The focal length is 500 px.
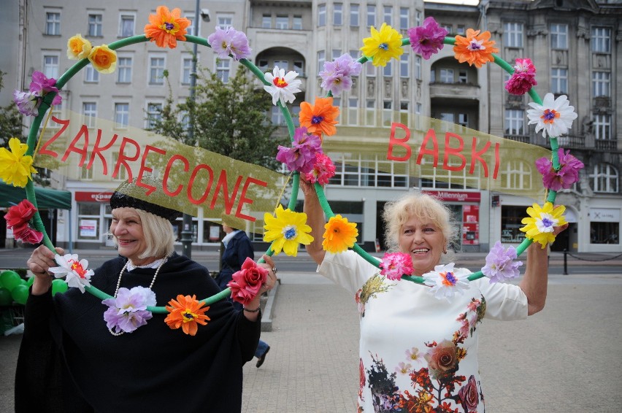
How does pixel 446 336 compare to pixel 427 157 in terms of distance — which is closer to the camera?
pixel 446 336

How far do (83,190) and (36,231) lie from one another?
1169 inches

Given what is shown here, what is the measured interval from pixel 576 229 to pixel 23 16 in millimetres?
32465

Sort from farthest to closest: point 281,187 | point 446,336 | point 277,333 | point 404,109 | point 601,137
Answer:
1. point 601,137
2. point 404,109
3. point 277,333
4. point 281,187
5. point 446,336

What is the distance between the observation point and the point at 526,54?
31.4 meters

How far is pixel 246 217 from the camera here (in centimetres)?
261

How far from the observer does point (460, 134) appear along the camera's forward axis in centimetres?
279

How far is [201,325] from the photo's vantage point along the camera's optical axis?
8.19ft

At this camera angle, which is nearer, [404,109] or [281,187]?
[281,187]

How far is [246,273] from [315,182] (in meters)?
0.56

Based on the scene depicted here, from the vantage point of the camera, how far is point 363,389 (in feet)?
7.95

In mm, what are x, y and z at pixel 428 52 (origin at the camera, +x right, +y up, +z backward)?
(605, 797, -2584)

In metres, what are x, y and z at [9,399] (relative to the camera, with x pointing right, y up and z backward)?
(-3.00, -1.92, -4.99)

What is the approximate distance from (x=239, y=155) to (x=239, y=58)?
8.23 meters

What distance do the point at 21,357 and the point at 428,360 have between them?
6.63 ft

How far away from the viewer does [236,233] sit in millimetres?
6656

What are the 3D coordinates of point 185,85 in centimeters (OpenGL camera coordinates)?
(-727, 706, -2905)

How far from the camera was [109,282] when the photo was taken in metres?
2.64

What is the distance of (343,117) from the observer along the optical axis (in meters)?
2.99

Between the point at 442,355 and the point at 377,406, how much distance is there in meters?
0.39

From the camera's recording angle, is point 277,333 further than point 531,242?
Yes

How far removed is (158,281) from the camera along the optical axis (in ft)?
8.49

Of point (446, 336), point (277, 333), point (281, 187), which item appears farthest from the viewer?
point (277, 333)
